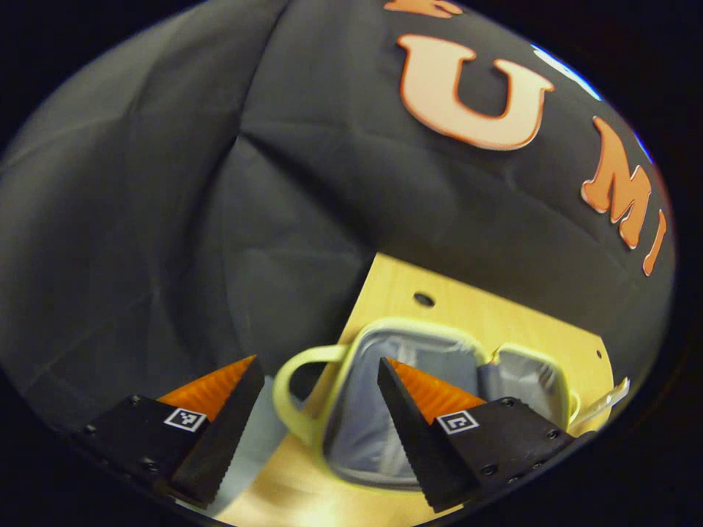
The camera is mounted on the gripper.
<question>Could you estimate how far the wooden table near [484, 312] is from the camera? Answer in mm. Digits only.</question>
<answer>468</answer>
<question>Which is nearer to the camera, would you say: the spot at [445, 189] or the spot at [415, 246]?</question>
<answer>spot at [445, 189]</answer>
<question>Which one is closer up, the spot at [294, 226] or the spot at [289, 139]?</question>
<answer>spot at [289, 139]</answer>
<question>Under 300 millimetres from the camera, the spot at [304, 296]?</question>
<answer>no</answer>
<question>What's the extra depth of the spot at [282, 357] beyond the spot at [302, 228]? Answer in mm. Digits only.</question>
<answer>132</answer>
<question>Length of the straight line joining the spot at [289, 139] and the spot at [445, 189]? Answer in mm. Digits only.</question>
<answer>380</answer>
